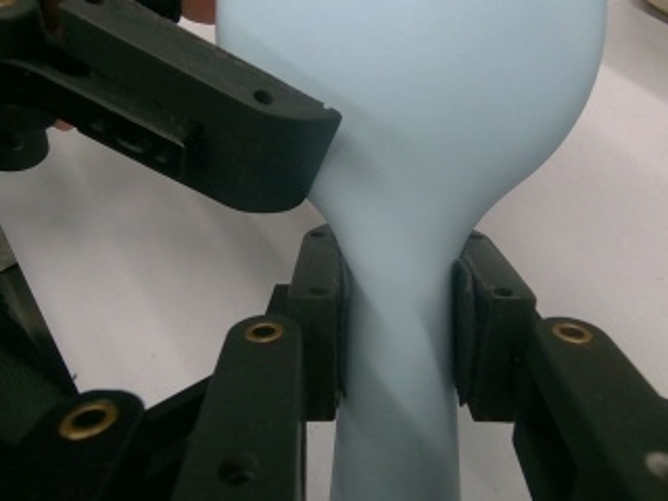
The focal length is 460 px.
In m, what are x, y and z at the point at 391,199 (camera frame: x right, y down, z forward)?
(0.011, -0.010, 0.084)

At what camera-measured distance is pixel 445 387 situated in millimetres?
86

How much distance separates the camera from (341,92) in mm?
76

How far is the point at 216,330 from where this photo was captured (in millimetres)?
175

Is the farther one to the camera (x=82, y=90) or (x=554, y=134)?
(x=554, y=134)

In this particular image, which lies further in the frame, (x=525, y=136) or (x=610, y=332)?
(x=610, y=332)

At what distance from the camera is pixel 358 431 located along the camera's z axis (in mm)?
86

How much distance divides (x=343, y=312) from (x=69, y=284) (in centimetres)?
15.6

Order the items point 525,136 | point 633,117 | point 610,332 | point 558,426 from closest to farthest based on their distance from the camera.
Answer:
1. point 558,426
2. point 525,136
3. point 610,332
4. point 633,117

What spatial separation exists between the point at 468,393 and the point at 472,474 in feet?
0.259

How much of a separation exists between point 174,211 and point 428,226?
149mm

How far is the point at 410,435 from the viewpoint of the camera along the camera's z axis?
0.273 ft

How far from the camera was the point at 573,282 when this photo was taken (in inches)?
6.54

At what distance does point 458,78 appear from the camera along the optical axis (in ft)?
0.243

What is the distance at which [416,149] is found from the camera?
80 mm

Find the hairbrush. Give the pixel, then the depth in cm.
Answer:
(416, 126), 7.8 cm

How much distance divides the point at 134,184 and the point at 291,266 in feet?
0.292

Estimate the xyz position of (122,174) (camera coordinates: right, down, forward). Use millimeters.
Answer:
(-99, -36, 218)
